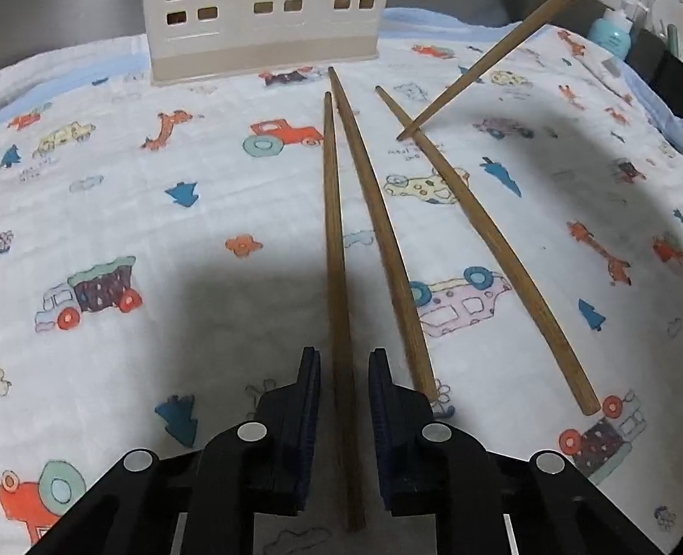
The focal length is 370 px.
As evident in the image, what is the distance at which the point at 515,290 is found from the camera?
157 millimetres

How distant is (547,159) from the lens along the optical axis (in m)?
0.225

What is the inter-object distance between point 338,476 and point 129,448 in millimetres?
70

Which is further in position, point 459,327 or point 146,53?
point 146,53

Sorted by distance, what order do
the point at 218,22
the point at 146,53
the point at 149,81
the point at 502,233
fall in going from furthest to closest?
the point at 146,53
the point at 149,81
the point at 218,22
the point at 502,233

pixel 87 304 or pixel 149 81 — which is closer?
pixel 87 304

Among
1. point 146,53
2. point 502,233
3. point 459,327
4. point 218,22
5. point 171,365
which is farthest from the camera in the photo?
point 146,53

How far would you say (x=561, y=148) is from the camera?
0.783ft

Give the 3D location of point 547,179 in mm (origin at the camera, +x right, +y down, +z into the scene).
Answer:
(133, -63, 210)

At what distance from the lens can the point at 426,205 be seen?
0.180 meters

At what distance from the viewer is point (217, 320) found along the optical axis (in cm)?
13.3

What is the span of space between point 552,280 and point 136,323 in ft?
0.606

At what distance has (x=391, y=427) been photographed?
0.081 metres

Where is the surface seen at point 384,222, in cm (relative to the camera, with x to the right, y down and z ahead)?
(2.0, -2.5, 16.6)

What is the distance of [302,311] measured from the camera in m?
0.140

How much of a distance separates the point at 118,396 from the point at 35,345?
0.159 ft

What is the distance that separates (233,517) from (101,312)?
0.111 meters

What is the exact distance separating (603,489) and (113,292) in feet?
0.702

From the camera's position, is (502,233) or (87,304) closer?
(87,304)

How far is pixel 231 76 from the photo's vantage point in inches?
9.35

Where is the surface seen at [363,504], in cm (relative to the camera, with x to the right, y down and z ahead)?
(0.7, 7.2, 10.3)

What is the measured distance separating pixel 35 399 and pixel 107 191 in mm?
111

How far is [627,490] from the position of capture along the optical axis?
0.103 m
